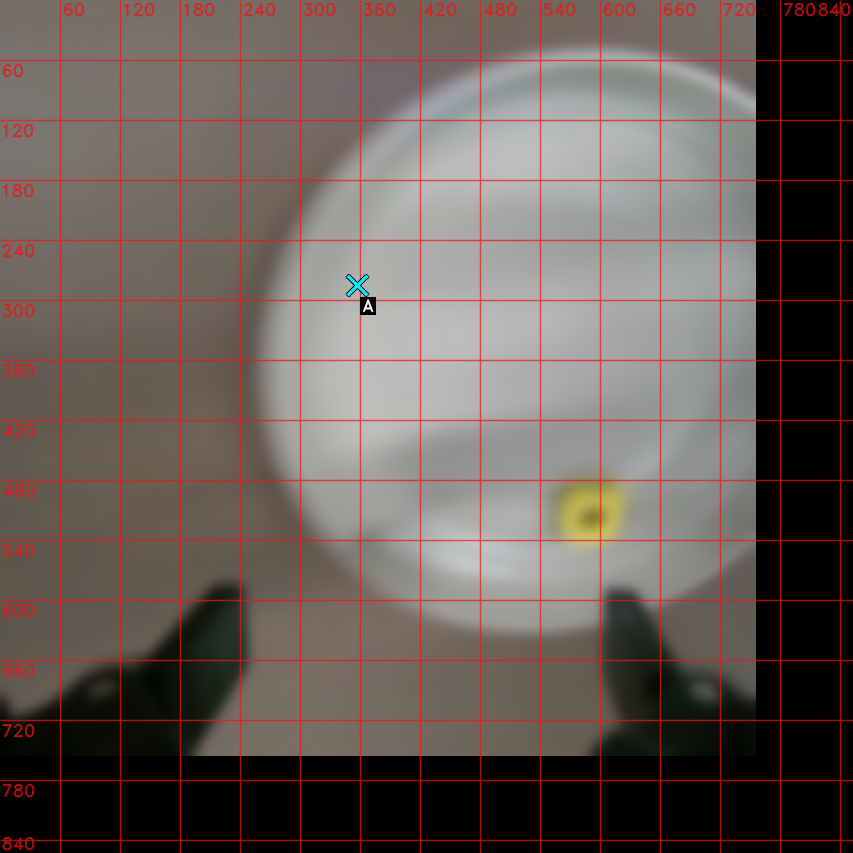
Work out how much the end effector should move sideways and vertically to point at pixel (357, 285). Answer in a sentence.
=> To center pixel (357, 285) on the tool axis, the gripper moves 25mm left and 86mm up.
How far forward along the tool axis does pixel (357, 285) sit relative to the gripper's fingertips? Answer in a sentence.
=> The fingertips would draw even with pixel (357, 285) after a forward move of 40mm.
